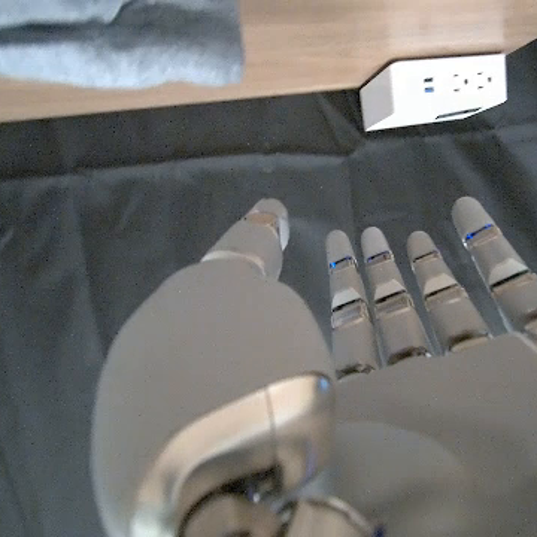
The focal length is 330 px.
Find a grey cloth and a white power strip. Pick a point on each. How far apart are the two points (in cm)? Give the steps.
Grey cloth: at (143, 44), depth ≈ 17.4 cm
White power strip: at (433, 90), depth ≈ 35.0 cm
Difference across the image ≈ 22.8 cm
Depth difference = 35.0 - 17.4 = 17.6 cm
Total distance = √(difference across the image² + depth difference²) = √(22.8² + 17.6²) = 28.8 cm
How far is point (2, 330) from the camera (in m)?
0.32
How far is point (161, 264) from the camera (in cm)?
35.8
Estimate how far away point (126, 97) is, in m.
0.30
